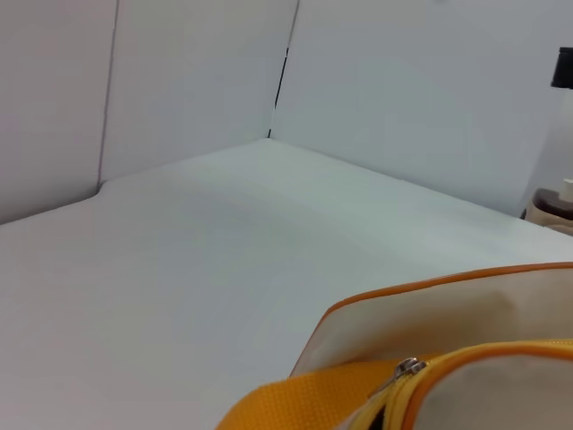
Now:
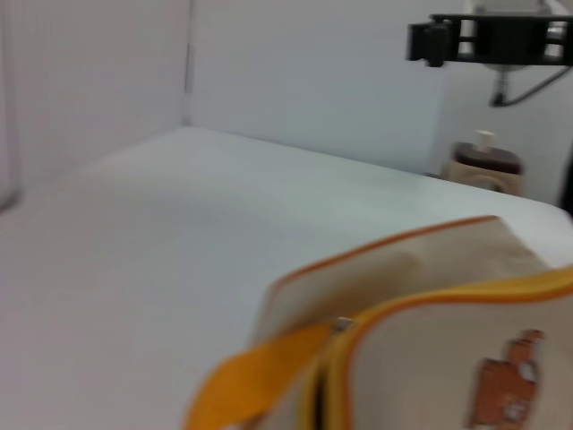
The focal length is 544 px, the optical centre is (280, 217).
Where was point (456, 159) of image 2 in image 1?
[537, 205]
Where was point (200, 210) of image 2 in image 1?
[277, 223]
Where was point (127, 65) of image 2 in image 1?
[221, 72]
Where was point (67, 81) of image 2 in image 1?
[164, 80]
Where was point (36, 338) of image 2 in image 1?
[105, 331]
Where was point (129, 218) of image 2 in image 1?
[206, 222]
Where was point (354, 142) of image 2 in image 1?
[439, 174]
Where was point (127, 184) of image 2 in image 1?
[207, 189]
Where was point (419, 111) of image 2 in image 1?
[515, 148]
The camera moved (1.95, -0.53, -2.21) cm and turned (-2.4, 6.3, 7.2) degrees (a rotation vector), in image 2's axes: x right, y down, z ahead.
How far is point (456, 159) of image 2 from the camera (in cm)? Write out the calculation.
Same point in image 1: (537, 205)
Lens distortion: small
Without the rotation = (537, 205) rotated by (2.4, -6.3, -7.2) degrees = (463, 156)
Parallax in x = 463 - 456 = 7 px, too small to triangulate
Depth by eye: about 250.0 cm
